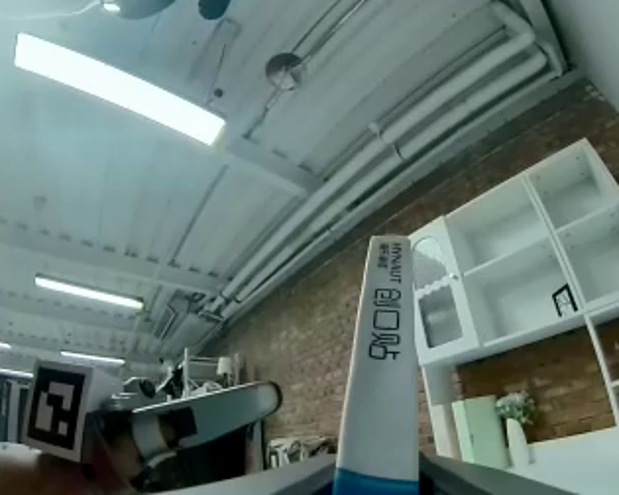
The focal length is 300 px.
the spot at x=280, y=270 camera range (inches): 113.5
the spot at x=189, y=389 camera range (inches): 112.7
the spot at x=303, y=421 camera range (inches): 86.6
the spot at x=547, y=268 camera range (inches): 40.9
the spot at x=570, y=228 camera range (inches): 33.1
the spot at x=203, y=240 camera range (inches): 125.9
